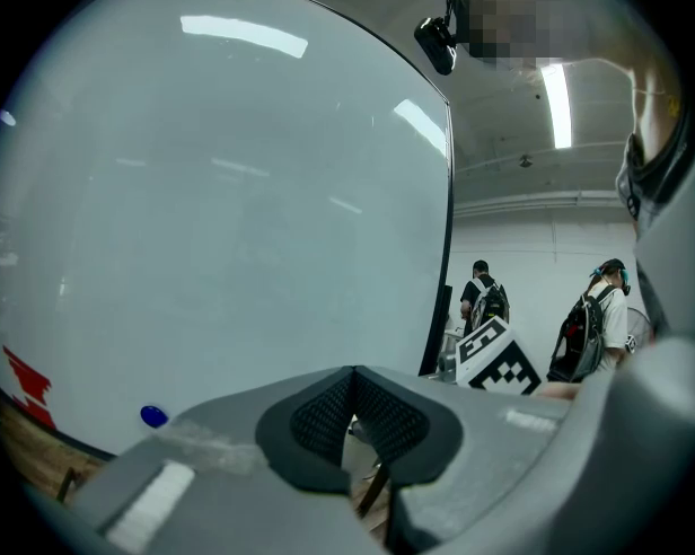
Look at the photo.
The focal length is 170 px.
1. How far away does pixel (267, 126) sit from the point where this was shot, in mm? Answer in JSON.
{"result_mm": 133}
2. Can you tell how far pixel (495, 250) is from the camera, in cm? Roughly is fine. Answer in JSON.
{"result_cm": 240}
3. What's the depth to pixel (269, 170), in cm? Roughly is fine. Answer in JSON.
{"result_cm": 14}
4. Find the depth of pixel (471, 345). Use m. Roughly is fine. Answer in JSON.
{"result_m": 0.15}
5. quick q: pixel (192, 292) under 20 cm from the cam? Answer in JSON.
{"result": true}
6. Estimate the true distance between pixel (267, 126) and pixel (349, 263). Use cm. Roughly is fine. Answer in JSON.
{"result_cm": 18}
